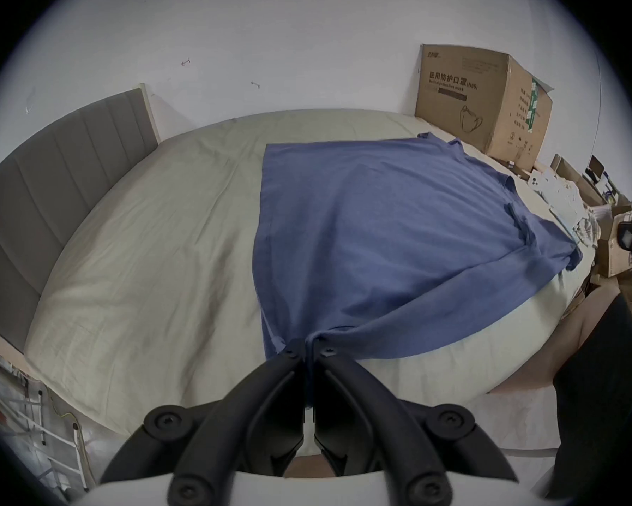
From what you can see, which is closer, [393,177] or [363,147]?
[393,177]

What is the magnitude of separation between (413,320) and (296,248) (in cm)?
13.7

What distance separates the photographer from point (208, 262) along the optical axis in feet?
0.674

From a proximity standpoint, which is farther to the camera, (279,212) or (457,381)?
(279,212)

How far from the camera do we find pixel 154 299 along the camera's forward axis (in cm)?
17.1

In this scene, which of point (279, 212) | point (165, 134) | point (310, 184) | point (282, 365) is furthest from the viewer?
point (165, 134)

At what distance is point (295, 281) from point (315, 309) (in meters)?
0.034

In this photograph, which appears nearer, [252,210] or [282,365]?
[282,365]

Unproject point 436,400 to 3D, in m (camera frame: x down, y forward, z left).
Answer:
(0.120, 0.115, -0.100)

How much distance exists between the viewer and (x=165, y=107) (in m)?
0.672

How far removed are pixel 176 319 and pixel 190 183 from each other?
12.11 inches

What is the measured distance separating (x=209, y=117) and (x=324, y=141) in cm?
80.0

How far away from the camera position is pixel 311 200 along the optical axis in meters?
0.273

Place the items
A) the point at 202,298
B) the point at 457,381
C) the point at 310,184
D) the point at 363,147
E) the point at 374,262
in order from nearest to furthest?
1. the point at 457,381
2. the point at 202,298
3. the point at 374,262
4. the point at 310,184
5. the point at 363,147

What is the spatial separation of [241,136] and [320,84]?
0.621 m

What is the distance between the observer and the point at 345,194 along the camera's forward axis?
0.283 meters

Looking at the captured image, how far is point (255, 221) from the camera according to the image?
9.90 inches

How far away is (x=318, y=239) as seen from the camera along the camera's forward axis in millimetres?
219

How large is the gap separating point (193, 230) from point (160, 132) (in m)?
1.069

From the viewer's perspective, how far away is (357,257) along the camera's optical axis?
20.8cm

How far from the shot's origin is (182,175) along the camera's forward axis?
0.379 meters

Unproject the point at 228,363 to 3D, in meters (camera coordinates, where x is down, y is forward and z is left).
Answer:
(0.089, 0.136, 0.070)

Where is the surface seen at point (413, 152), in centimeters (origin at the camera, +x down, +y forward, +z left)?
(-24.2, 41.1, -23.6)
